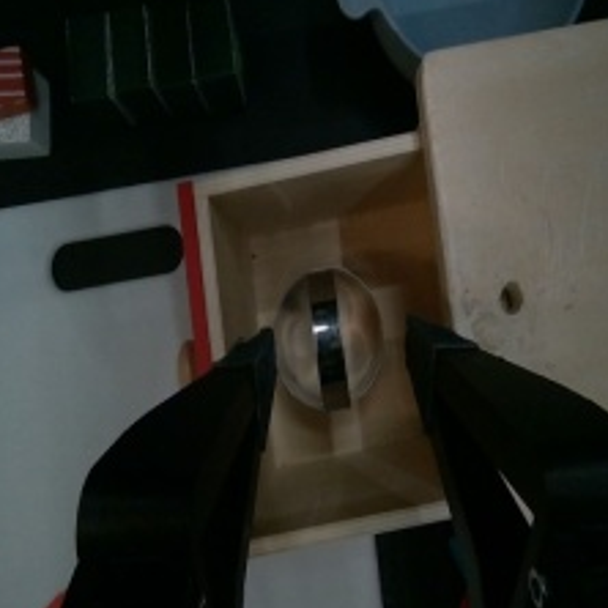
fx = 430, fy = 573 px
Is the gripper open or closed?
The gripper is open, with a gap between its two black fingers.

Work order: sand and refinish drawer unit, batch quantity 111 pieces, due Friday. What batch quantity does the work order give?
The work order gives a batch quantity of 111 pieces.

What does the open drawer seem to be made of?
The open drawer seems to be made of light-coloured wood.

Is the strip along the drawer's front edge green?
No, the strip along the drawer's front edge is red.

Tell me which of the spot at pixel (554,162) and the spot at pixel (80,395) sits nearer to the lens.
It looks like the spot at pixel (554,162) is nearer.

